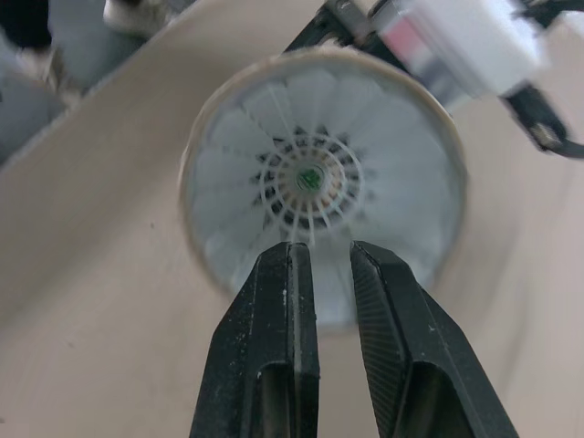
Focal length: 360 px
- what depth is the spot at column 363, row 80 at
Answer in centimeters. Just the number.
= 9.7
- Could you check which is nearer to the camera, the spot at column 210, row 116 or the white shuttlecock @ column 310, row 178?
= spot at column 210, row 116
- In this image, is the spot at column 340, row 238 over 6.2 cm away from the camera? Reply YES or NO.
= YES
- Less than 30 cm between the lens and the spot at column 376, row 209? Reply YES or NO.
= YES
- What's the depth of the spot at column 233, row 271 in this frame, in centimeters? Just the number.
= 11.1
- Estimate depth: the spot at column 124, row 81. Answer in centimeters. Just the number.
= 20.7
